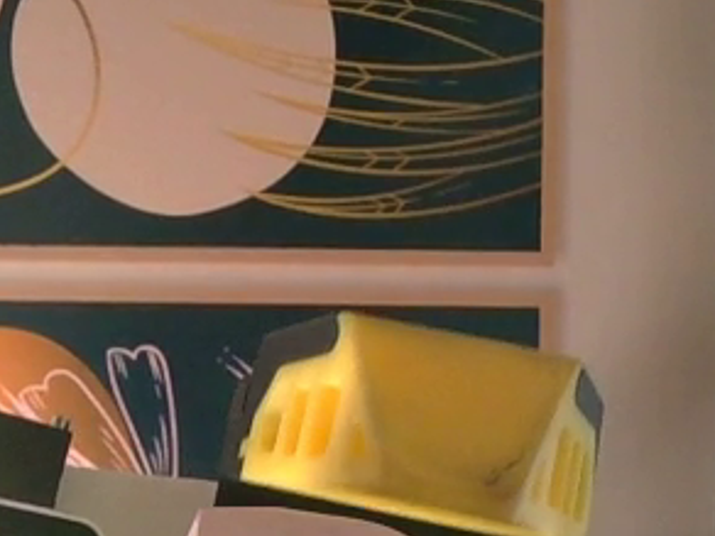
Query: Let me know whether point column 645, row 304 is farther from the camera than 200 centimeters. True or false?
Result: false
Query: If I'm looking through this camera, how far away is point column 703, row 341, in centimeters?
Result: approximately 75.8 centimeters
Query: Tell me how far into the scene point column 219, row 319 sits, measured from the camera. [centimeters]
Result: approximately 74.8 centimeters
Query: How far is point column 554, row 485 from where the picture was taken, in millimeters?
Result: approximately 133 millimeters
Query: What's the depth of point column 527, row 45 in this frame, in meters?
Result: approximately 0.781 meters
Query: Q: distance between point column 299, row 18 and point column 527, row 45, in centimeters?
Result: approximately 17.8 centimeters
